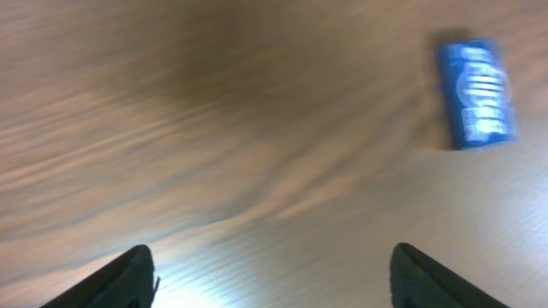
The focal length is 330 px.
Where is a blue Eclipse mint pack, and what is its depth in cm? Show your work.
Position in the image: (469, 58)
Edge pixels: (468, 40), (484, 145)
Apparent size = sqrt((484 - 468)^2 + (145 - 40)^2) = 106 px
True size ≈ 7.5 cm
Distance from the camera = focal length * true size / apparent size = 330 * 7.5 / 106 = 23.3 cm
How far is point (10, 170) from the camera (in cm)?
19.7
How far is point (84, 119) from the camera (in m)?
0.205
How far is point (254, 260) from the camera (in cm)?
22.0
